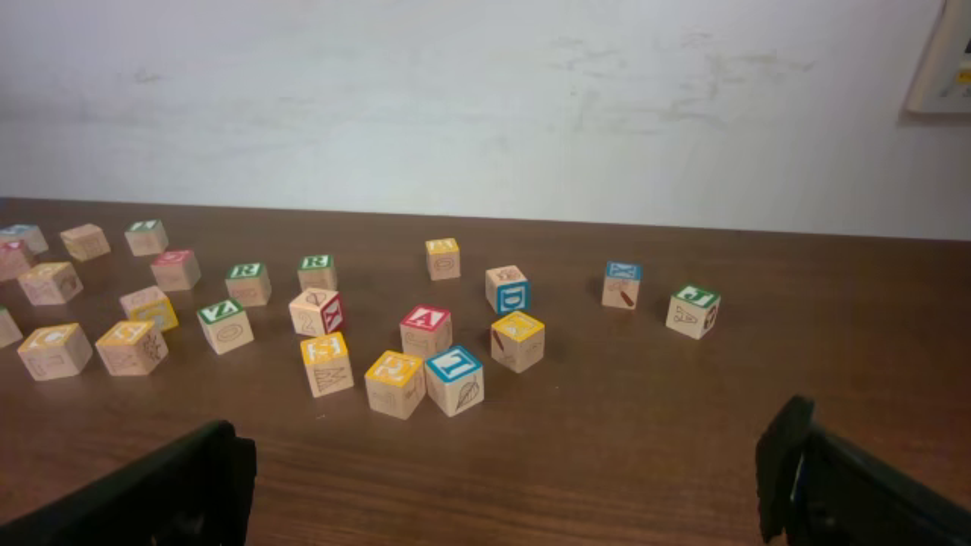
Q: distance between the yellow cube at pixel [393, 376] and the blue cube at pixel [454, 376] in cm? Number only.
4.1
Does the blue cube at pixel [454, 376] have a width larger than 6 cm? Answer yes or no.
no
Would the yellow cube at pixel [393, 376] make it through a 2 cm-wide passage? Answer yes or no.
no
